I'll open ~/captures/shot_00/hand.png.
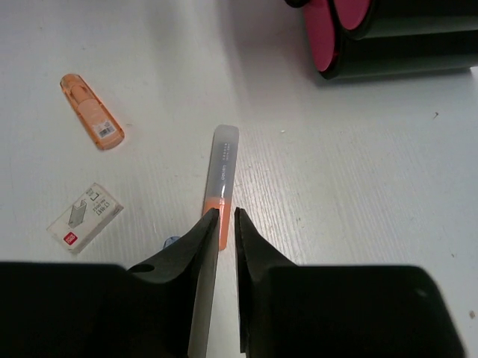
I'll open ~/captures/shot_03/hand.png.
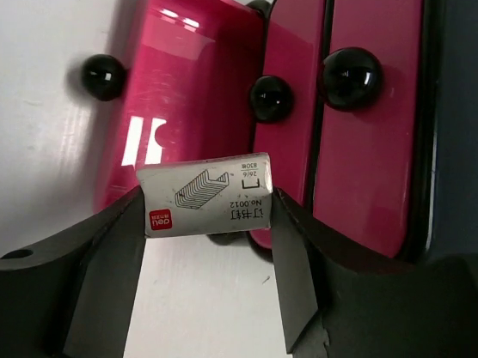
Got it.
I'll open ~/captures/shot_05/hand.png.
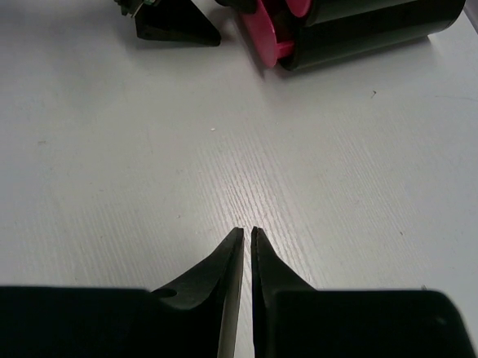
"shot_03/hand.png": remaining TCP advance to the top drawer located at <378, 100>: 1.3in
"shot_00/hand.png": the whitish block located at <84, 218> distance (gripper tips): 6.2in
